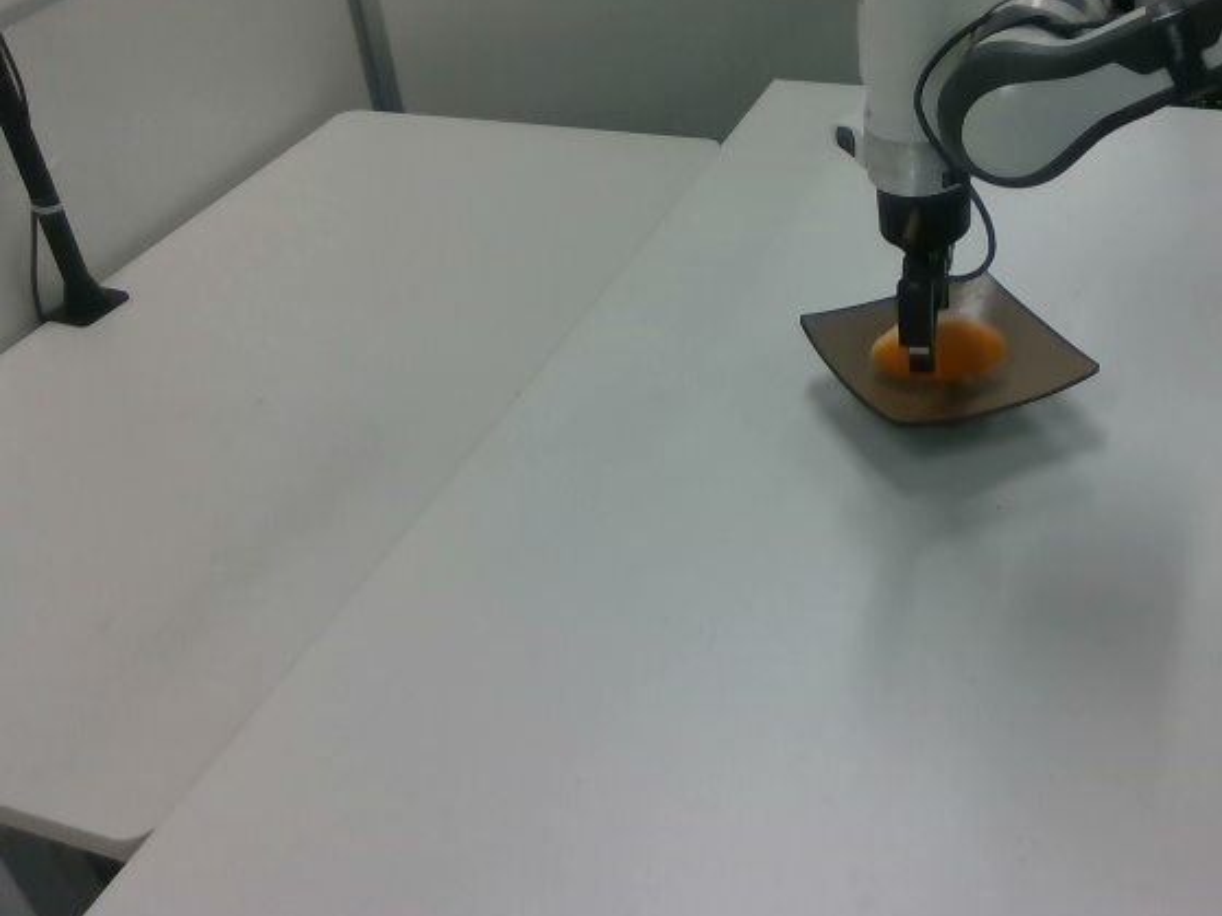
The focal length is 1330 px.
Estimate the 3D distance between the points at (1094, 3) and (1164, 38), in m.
0.137
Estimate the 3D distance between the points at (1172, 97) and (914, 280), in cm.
27.1
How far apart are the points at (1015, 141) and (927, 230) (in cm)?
18.7
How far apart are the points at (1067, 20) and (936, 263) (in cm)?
24.2
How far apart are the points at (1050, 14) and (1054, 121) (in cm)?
9.5
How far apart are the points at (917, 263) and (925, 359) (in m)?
0.088
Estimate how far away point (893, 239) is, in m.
1.086
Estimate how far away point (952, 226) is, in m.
1.067
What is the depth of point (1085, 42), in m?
0.858
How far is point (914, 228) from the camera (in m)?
1.065
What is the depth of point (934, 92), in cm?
98.0
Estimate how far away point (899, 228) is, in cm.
107.3
